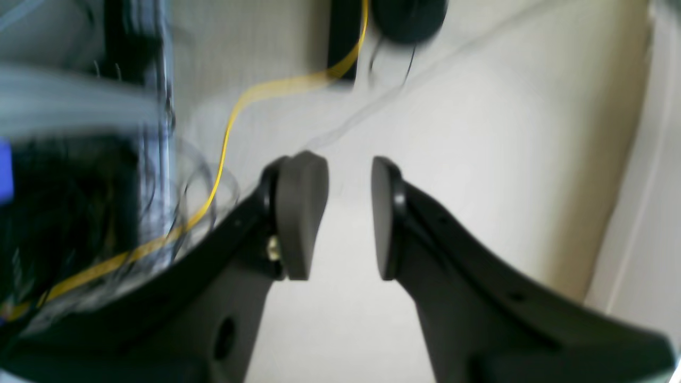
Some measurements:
**What's the depth to the surface at [202, 19]? No need to be exact.**
32 cm

**From this vantage point, how far off is the surface at [539, 140]? No need to be exact.**
39 cm

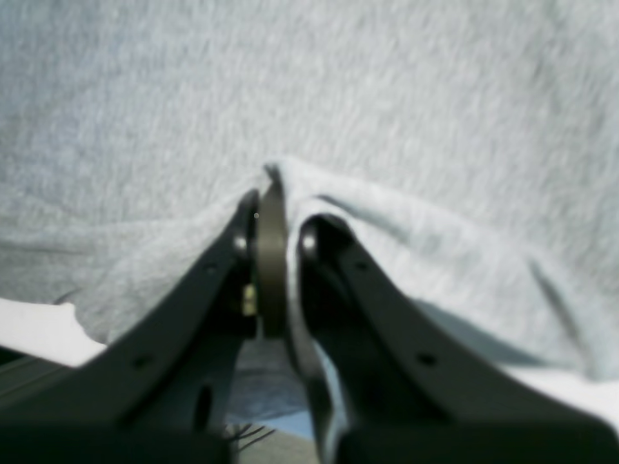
**What's the depth to the surface at [520, 296]? No need to be exact.**
15 cm

**From this vantage point, how far off is the surface at [57, 198]? No need to be exact.**
17 cm

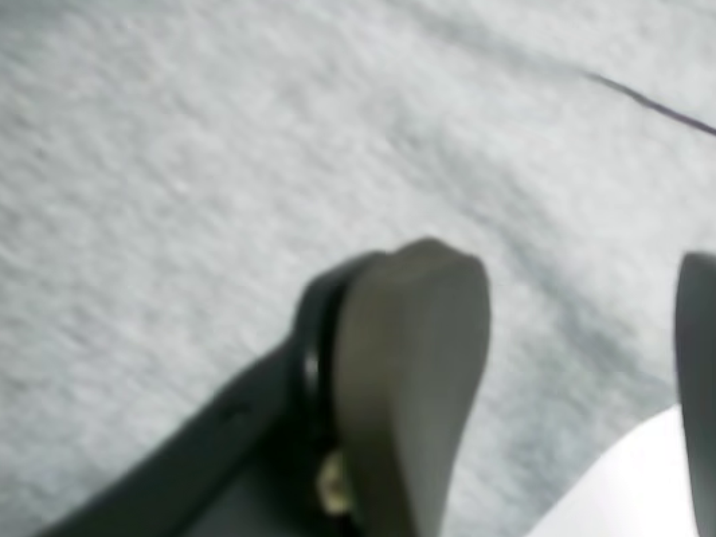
**What's the depth to the sleeve at pixel [104, 126]? No need to be exact.**
16 cm

**From this vantage point, how far off is the surface at [632, 406]? No need to be exact.**
16 cm

